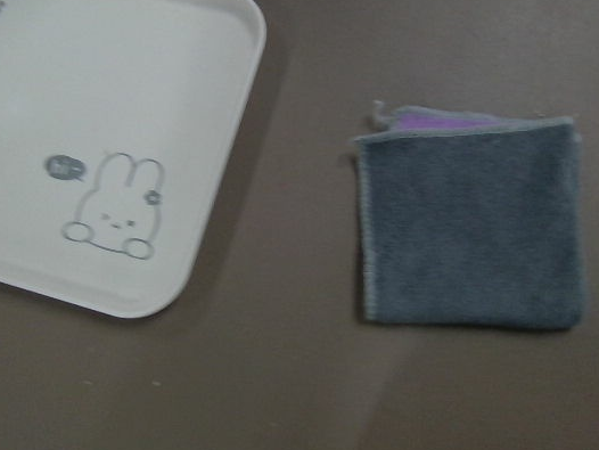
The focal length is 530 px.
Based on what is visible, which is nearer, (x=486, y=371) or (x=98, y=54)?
(x=486, y=371)

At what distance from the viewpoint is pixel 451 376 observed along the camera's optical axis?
0.305 metres

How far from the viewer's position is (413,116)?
32.5 centimetres

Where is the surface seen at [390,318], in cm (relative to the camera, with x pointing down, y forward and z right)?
(5.4, 30.3, 5.2)

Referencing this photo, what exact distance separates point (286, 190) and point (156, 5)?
15.9 cm

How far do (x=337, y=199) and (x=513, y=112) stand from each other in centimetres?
12.2

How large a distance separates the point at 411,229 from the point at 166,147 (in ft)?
0.532

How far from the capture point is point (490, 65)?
1.112ft

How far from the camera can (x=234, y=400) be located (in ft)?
1.009

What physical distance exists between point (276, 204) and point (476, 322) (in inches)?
5.43

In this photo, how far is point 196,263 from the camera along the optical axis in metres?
0.323

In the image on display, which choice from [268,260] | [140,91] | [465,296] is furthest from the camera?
[140,91]

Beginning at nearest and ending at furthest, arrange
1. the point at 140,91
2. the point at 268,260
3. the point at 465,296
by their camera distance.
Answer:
the point at 465,296 < the point at 268,260 < the point at 140,91

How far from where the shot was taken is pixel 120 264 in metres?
0.324

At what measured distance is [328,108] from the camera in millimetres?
338

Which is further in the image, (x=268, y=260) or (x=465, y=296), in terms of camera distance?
(x=268, y=260)

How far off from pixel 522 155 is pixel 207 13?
0.222 meters

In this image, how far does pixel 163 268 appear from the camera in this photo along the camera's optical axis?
0.322 metres

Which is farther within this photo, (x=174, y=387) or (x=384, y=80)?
(x=384, y=80)

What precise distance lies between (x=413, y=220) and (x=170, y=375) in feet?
0.563

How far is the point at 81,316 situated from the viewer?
32.0 centimetres

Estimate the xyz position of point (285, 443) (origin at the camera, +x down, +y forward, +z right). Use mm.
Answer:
(126, 302, -8)

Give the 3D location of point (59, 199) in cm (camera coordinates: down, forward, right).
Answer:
(-1.6, 33.3, -15.4)
